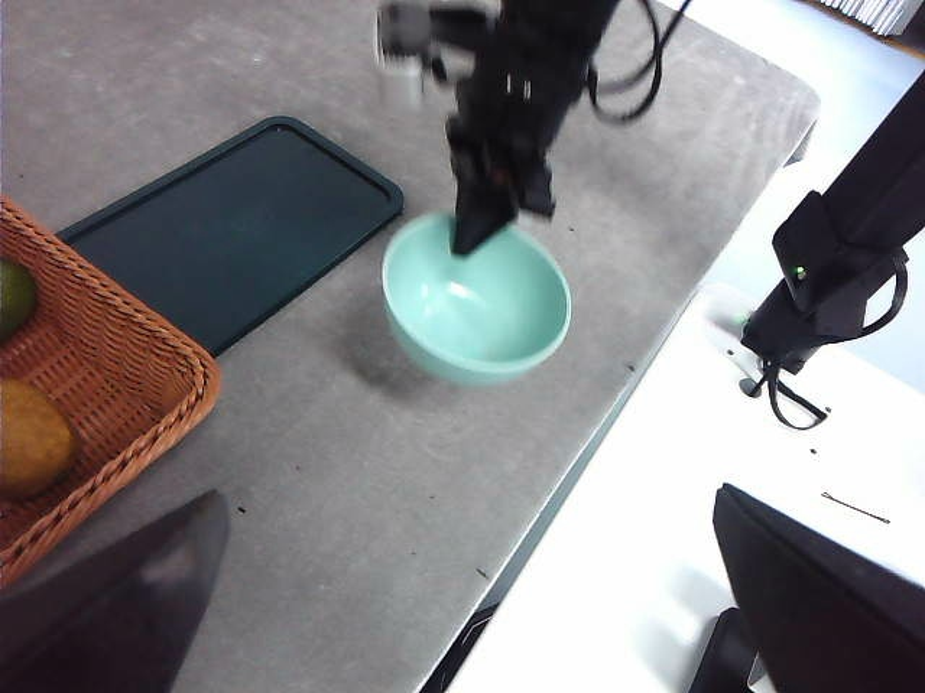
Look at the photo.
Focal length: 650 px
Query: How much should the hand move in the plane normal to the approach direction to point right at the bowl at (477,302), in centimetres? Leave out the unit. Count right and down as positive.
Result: 0.2, 7.3
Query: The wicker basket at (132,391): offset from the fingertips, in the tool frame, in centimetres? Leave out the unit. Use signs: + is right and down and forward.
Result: -22.8, 11.0, 29.6
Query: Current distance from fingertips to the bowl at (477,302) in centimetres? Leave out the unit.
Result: 38.5
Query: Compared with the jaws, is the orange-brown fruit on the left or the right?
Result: left
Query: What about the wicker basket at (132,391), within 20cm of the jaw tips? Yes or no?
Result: no
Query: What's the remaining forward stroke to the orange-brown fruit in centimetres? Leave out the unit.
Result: 22.0
